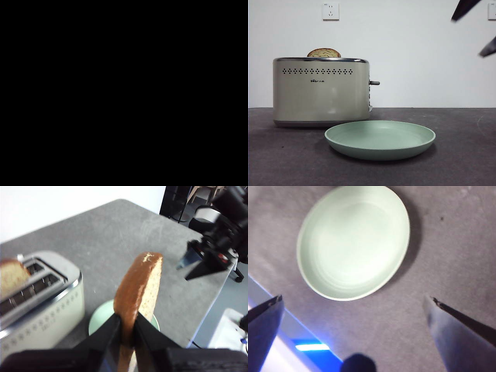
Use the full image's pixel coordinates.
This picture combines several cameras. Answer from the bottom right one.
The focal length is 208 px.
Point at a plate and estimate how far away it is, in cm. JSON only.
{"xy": [353, 240], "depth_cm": 35.0}
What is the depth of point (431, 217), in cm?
30.3
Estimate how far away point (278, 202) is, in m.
0.47
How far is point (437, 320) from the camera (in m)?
0.11
